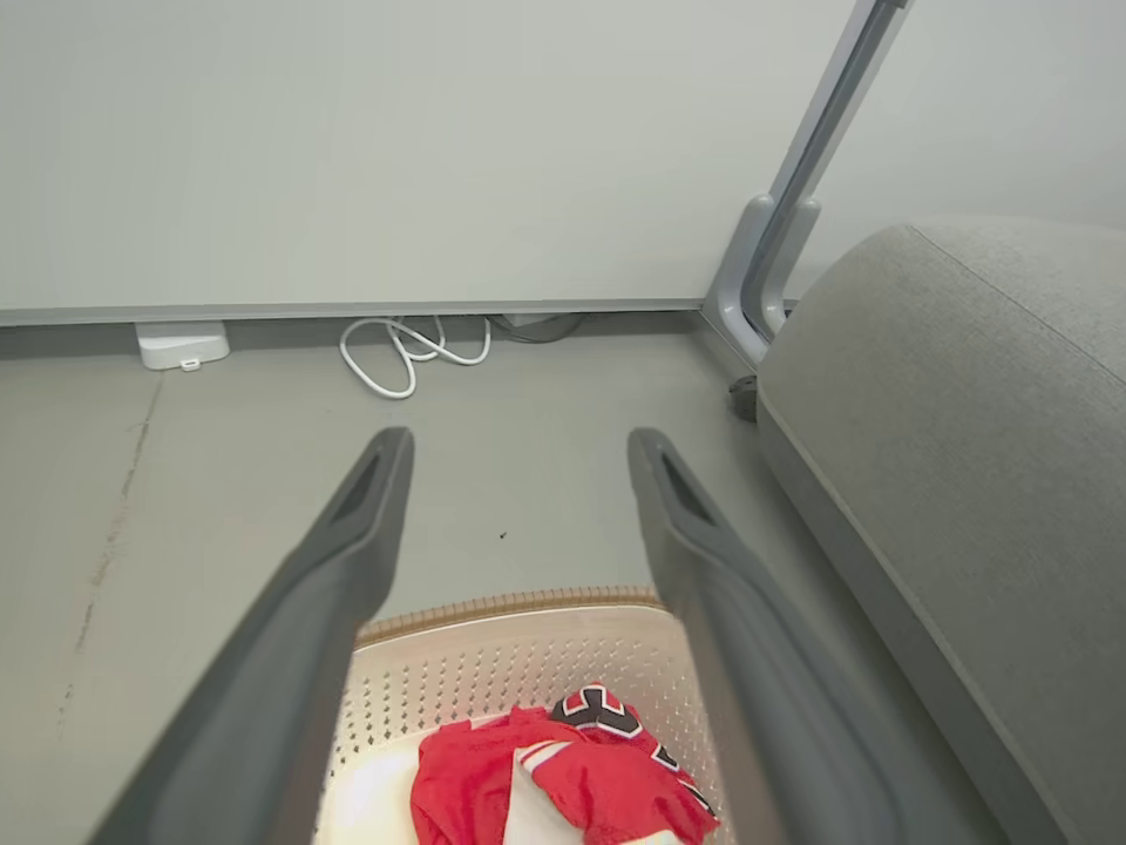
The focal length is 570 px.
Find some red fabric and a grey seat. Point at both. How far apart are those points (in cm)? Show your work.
Red fabric: at (466, 755), depth ≈ 38.2 cm
Grey seat: at (1029, 426), depth ≈ 37.7 cm
Gap across the image ≈ 43.9 cm
Depth gap = 38.2 - 37.7 = 0.5 cm
Distance = √(gap across the image² + depth gap²) = √(43.9² + 0.5²) = 43.9 cm
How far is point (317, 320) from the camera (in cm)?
77.5
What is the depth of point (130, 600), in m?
0.470
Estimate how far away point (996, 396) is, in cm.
39.8
